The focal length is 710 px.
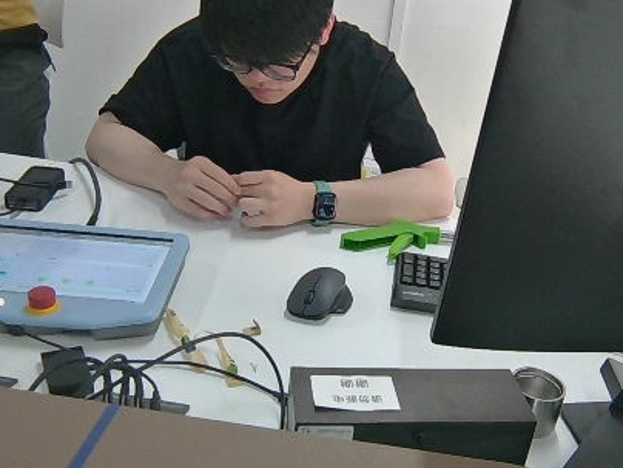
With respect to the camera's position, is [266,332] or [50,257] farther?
[50,257]

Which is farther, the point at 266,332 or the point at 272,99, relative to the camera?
the point at 272,99

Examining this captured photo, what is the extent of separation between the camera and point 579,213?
567 millimetres

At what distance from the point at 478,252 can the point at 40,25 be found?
154.2cm

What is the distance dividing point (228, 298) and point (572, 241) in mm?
472

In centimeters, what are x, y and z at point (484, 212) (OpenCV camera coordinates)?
(13.9, -1.7, 56.2)

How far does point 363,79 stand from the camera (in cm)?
120.3

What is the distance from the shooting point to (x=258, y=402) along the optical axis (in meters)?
0.750

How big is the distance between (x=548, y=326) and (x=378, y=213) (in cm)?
53.6

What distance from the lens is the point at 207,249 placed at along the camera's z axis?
1.028 metres

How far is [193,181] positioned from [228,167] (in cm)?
20.2

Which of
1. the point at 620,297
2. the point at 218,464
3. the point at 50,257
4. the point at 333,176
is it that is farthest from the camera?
the point at 333,176

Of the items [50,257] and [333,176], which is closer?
[50,257]

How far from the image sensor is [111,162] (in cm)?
122.3

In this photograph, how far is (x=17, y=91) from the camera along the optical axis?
151.4cm

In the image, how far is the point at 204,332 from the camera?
82.3cm

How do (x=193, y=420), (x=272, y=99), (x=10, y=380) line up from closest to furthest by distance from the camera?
(x=193, y=420)
(x=10, y=380)
(x=272, y=99)

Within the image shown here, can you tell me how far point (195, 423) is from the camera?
565mm

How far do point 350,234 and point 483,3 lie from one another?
4.718ft

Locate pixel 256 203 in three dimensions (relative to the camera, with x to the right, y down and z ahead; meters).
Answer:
(-0.080, -0.046, 1.061)

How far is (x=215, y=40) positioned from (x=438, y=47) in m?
1.461

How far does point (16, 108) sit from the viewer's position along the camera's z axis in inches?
59.01

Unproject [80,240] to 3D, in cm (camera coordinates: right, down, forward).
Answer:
(-30.3, 0.8, 96.5)
